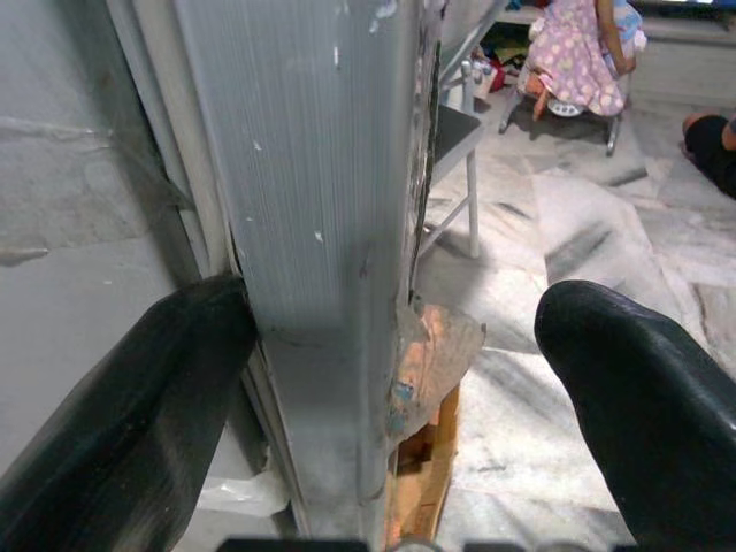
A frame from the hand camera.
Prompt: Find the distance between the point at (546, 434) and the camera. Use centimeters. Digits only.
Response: 87

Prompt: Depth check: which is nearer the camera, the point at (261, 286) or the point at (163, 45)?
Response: point at (163, 45)

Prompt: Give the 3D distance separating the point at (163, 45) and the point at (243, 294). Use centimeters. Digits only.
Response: 4

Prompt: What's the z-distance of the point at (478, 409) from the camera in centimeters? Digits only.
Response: 90

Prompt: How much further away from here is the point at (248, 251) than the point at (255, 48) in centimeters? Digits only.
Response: 2

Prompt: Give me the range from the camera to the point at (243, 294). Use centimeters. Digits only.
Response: 9

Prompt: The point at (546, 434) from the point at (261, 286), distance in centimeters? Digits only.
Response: 91

